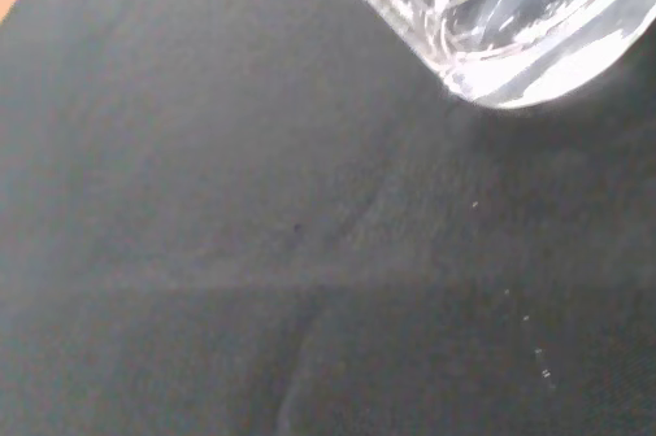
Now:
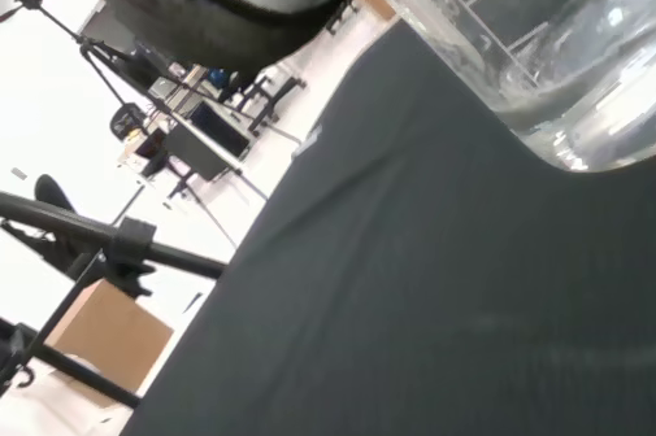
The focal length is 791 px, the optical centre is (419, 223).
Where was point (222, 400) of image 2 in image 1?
[69, 35]
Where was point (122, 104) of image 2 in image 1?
out of view
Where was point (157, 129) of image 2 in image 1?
out of view
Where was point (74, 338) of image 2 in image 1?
out of view
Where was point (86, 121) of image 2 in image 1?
out of view
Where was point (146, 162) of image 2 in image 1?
out of view
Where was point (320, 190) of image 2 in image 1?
out of view
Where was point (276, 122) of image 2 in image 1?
out of view
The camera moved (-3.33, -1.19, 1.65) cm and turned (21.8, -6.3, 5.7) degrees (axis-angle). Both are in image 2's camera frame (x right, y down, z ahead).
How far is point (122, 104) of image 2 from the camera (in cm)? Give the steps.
In image 1: out of view, so can't triangulate
Depth by eye ≈ 459.7 cm
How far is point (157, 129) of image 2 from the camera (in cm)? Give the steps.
In image 1: out of view, so can't triangulate
Depth by eye ≈ 457.8 cm
